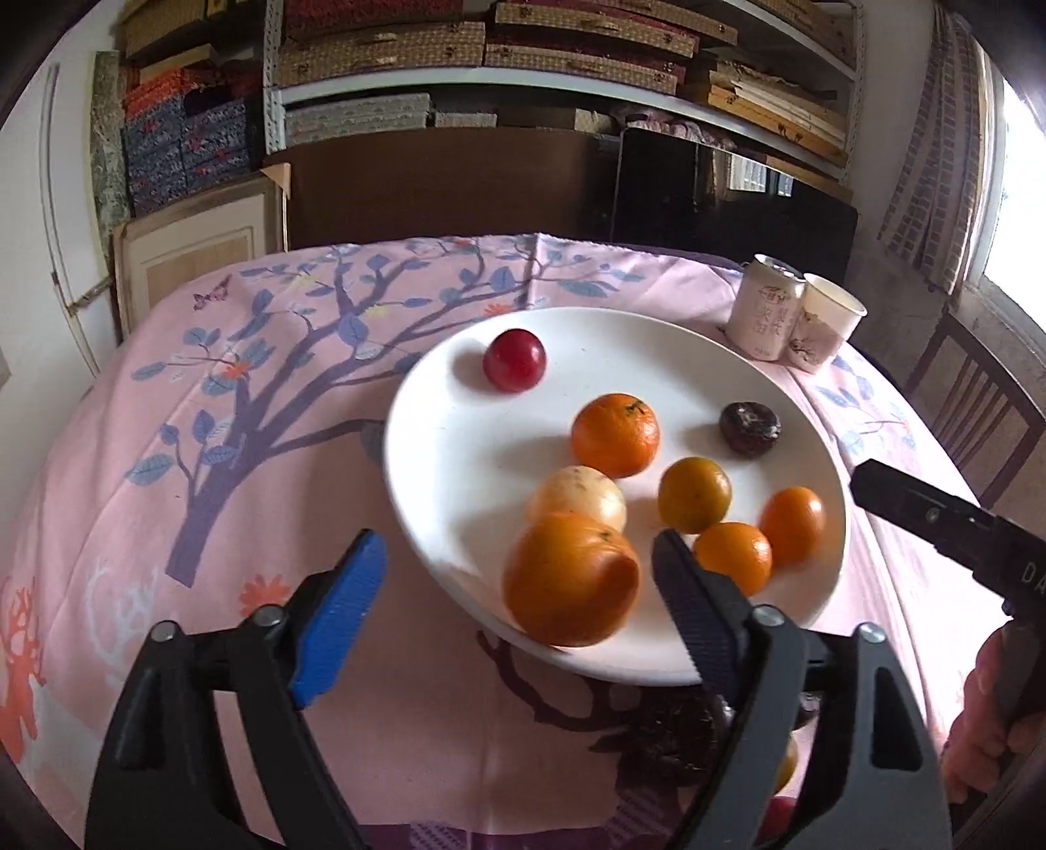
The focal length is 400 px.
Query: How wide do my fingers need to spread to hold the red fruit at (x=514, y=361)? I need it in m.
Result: 0.037m
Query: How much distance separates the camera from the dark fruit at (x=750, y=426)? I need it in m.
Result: 0.214m
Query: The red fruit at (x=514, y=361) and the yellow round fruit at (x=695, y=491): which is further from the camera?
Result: The red fruit
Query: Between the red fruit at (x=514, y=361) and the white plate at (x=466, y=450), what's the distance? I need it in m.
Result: 0.060m
